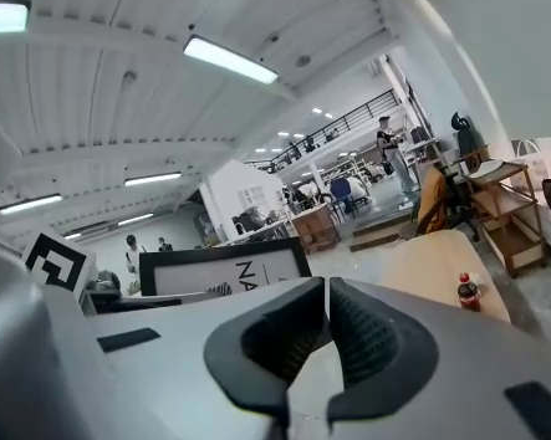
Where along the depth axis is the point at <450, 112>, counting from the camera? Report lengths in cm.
roughly 135cm
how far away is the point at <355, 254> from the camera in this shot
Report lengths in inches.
roughly 100in
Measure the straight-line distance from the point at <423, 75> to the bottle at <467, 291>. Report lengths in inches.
roughly 113in
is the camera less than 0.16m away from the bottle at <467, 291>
no
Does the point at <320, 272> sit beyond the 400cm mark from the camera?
no
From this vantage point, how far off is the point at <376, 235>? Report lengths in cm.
roughly 249cm
